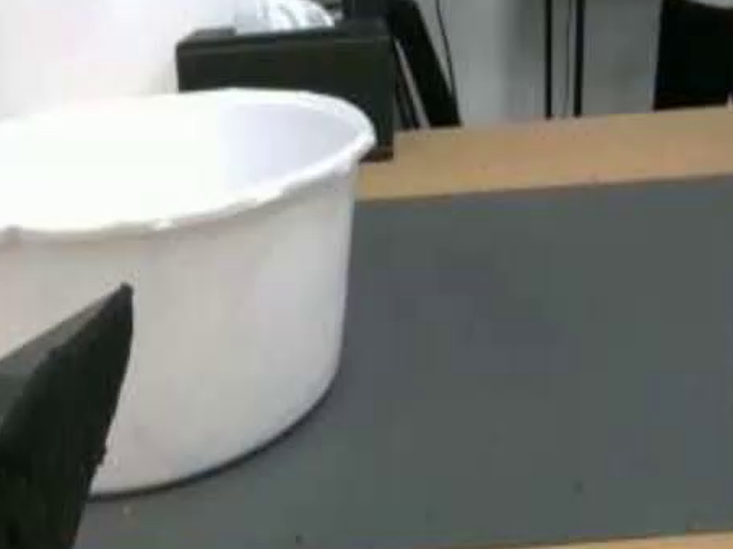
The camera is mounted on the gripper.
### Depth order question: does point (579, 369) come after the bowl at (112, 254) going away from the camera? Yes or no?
Yes

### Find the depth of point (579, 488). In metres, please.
Around 0.314 metres.

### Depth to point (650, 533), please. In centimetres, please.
I'd say 29.0 centimetres.

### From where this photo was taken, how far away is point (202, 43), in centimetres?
It's about 74.4 centimetres away.

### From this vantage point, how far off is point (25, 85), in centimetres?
Estimated at 86.9 centimetres.

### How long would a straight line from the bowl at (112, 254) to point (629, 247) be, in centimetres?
Looks like 36.1 centimetres.

